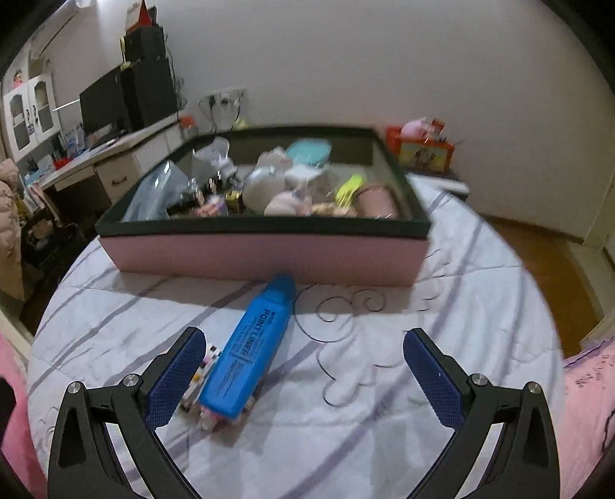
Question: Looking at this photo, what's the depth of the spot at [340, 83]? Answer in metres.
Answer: About 0.910 m.

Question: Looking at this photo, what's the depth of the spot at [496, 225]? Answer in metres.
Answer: About 1.309 m.

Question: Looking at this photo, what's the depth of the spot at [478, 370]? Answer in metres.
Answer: About 0.110 m.

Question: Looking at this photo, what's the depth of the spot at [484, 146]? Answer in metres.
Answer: About 0.980 m.

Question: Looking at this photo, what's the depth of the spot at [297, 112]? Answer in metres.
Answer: About 1.043 m.

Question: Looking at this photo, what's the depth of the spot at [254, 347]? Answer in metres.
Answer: About 0.115 m.

